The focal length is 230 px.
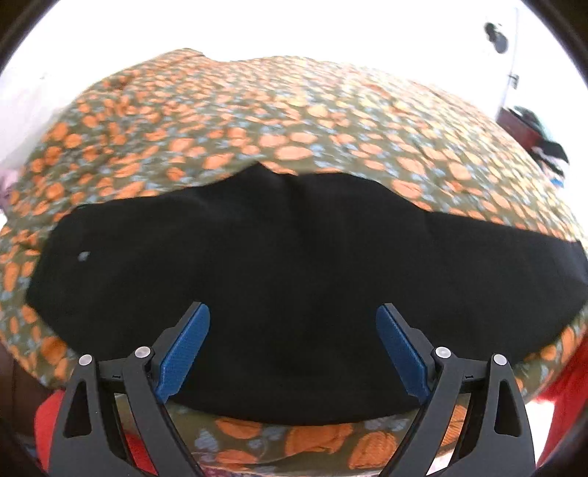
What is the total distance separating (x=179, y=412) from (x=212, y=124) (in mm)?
504

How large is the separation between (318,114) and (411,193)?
0.31 m

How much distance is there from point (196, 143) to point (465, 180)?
0.51 metres

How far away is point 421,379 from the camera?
2.38 inches

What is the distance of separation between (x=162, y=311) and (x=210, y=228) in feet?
0.30

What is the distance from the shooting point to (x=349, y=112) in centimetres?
46.5

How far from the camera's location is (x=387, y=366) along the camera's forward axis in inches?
5.19

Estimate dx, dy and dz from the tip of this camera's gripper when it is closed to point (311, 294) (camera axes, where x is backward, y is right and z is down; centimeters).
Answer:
(-3.8, 1.6, 0.4)

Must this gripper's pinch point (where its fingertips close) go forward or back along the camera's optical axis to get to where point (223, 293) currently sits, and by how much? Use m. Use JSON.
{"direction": "forward", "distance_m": 0.039}

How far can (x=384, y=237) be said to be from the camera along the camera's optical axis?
0.653ft

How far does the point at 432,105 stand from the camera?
0.60 metres

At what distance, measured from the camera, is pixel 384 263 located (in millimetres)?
183

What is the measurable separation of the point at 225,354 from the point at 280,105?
54.9 centimetres

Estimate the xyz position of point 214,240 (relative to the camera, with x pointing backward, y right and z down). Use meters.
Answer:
(-0.200, -0.069, -0.002)

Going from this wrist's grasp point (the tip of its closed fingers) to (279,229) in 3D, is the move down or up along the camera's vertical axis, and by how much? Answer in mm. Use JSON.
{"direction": "up", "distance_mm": 47}

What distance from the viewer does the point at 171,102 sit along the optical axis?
0.55 metres

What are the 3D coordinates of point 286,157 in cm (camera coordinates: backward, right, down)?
(-32.7, -0.6, -13.0)

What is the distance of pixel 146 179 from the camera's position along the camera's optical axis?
0.31m

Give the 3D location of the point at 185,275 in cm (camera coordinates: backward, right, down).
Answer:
(-17.7, -8.9, 2.7)

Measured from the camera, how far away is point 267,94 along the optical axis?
1.873 ft

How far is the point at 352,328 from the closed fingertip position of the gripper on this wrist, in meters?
0.06

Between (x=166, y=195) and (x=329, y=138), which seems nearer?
(x=166, y=195)

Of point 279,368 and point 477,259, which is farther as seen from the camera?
point 477,259

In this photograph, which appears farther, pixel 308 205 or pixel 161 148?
pixel 161 148

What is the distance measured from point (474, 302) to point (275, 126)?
43.7 cm

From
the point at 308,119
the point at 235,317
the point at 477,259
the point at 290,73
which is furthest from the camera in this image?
the point at 290,73

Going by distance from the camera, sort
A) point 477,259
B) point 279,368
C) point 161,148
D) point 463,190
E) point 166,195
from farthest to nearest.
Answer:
1. point 161,148
2. point 463,190
3. point 166,195
4. point 477,259
5. point 279,368
